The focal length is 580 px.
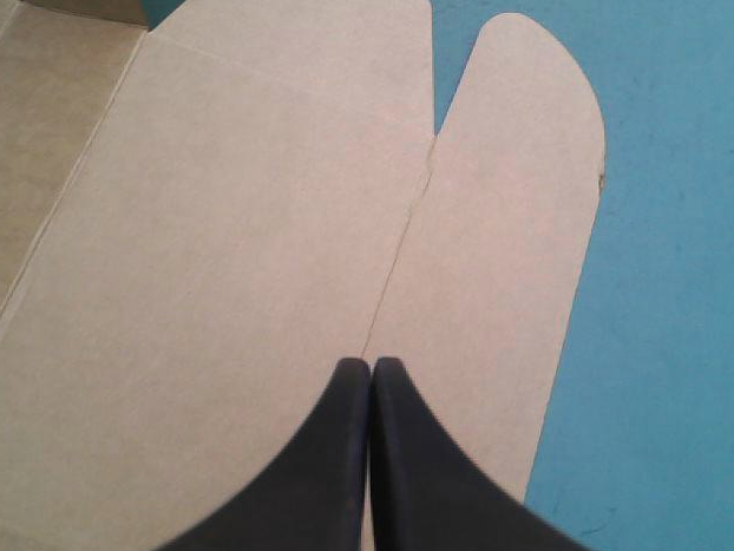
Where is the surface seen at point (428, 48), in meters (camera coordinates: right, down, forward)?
(0.039, -0.141, 0.358)

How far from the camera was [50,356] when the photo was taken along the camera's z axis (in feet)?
1.026

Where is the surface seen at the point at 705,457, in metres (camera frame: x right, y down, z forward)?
(0.172, 0.092, 0.305)

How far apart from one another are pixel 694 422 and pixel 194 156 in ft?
1.014

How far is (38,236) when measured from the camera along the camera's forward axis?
0.328m

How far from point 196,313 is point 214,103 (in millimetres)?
128

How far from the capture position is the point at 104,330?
12.46 inches

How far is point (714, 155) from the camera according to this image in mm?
343

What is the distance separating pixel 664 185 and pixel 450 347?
157 millimetres

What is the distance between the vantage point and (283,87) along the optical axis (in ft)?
1.152

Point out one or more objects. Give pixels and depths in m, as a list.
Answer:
- lid panel (224, 228): 0.331 m

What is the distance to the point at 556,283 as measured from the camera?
325 mm

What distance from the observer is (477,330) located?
319mm

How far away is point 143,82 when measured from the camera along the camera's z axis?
0.351 metres

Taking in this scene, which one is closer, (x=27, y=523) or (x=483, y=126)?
(x=27, y=523)

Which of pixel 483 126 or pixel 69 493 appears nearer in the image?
pixel 69 493

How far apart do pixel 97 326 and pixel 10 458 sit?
0.248 ft
